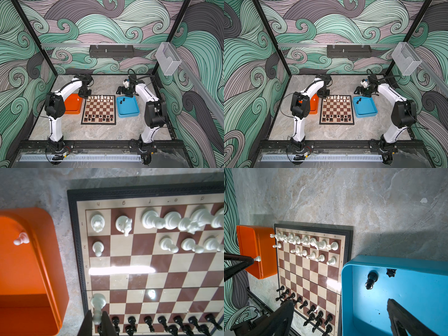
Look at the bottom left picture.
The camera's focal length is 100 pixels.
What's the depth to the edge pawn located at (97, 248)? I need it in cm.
~13.9 cm
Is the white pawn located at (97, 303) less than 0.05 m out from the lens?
no
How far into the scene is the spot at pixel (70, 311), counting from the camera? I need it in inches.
~8.7 in
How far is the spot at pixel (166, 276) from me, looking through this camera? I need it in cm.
~18.6 cm
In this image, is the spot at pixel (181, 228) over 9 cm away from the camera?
yes
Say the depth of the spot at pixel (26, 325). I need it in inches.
~6.5 in
